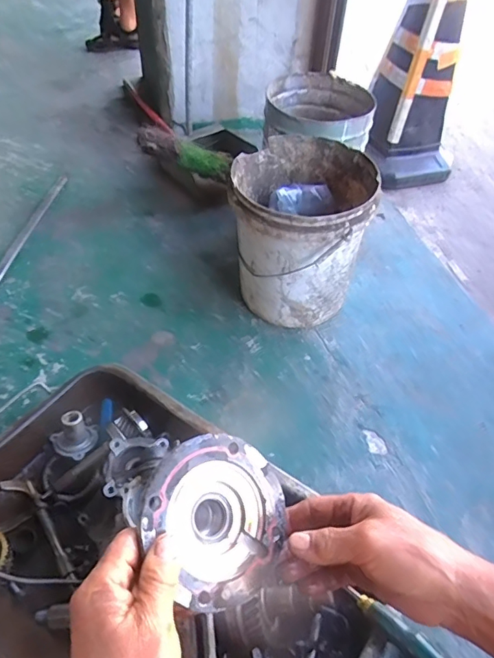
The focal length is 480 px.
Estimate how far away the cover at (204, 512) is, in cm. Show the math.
Opposite edges: (212, 434), (212, 612)
Actual size ≈ 12.9 cm
Size in pixels = 612 - 434 = 178 px
Depth = focal length * actual size / size in pixels = 480 * 12.9 / 178 = 34.8 cm
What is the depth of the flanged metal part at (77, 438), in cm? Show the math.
Opposite edges: (56, 452), (86, 423)
Actual size ≈ 7.5 cm
Size in pixels = sqrt((86 - 56)^2 + (452 - 423)^2) = 42 px
Depth = focal length * actual size / size in pixels = 480 * 7.5 / 42 = 85.7 cm
